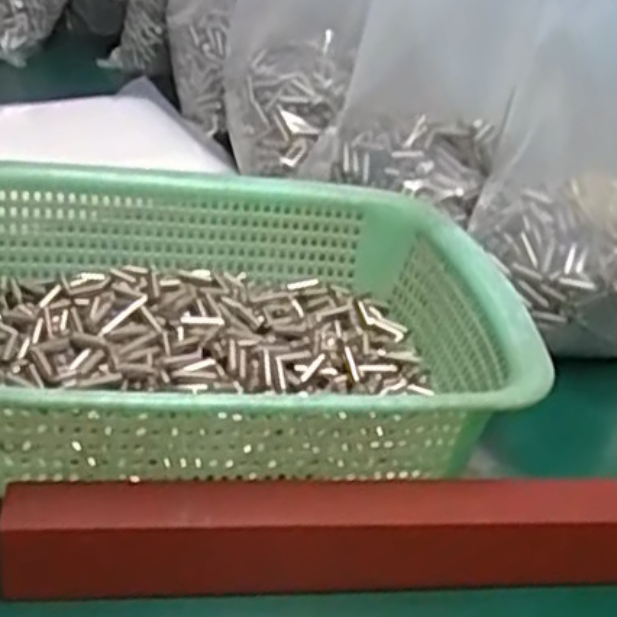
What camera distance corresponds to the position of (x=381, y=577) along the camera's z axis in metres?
0.379

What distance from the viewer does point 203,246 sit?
53.9 centimetres

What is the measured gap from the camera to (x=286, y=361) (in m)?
0.457

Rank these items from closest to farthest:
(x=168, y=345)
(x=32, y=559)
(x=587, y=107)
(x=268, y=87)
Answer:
(x=32, y=559) < (x=168, y=345) < (x=587, y=107) < (x=268, y=87)

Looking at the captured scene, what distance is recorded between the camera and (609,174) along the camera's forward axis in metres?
0.548

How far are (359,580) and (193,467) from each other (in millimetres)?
82

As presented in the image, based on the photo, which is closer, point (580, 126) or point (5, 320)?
point (5, 320)

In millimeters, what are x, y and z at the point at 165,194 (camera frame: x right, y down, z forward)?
(-80, -64, 522)

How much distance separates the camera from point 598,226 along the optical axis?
50.9 cm

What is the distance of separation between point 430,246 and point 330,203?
6.4 cm

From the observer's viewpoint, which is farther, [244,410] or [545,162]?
[545,162]

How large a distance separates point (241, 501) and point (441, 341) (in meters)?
0.181

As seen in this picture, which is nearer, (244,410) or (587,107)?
(244,410)

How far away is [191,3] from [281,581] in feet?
1.713

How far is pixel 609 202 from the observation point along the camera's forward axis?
21.47 inches

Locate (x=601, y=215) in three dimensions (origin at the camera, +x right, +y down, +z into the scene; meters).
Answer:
(0.169, -0.054, 0.531)

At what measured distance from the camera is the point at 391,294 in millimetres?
548

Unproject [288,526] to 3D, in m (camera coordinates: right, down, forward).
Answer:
(-0.007, 0.083, 0.355)

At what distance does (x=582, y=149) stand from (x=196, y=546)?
0.330 metres

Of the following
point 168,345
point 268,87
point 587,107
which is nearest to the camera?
point 168,345

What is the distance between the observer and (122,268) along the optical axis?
53.0 centimetres

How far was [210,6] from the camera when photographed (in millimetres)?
751

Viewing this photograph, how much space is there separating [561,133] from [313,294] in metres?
0.170
